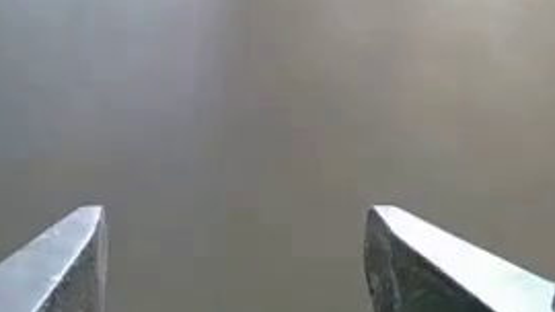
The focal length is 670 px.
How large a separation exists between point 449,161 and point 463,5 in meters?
0.115

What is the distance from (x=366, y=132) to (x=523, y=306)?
208 mm

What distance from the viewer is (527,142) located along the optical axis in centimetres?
29.8

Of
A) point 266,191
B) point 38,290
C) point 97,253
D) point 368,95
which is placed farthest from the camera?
point 368,95

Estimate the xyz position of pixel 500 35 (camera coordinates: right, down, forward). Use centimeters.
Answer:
(10.9, -6.0, 34.6)

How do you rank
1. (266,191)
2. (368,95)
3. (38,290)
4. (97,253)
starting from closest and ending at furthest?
(38,290) → (97,253) → (266,191) → (368,95)

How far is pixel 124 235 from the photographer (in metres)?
0.228

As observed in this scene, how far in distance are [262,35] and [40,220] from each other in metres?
0.139

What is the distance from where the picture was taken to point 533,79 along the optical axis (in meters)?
0.328

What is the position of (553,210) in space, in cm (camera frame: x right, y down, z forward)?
(10.6, 2.1, 27.5)

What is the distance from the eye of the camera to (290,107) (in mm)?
284

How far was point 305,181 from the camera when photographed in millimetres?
260

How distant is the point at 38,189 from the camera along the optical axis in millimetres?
233

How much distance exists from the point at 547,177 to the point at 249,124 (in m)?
0.123

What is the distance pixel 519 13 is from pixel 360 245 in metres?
0.184

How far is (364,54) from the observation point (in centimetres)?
31.7

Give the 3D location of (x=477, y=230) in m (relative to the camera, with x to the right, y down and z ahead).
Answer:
(0.073, 0.028, 0.260)

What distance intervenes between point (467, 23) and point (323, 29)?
77mm

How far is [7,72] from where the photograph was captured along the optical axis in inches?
10.49

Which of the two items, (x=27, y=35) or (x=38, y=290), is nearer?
(x=38, y=290)

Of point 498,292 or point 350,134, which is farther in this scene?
point 350,134

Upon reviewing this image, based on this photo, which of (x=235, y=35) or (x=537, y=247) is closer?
(x=537, y=247)

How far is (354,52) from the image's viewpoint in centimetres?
31.7
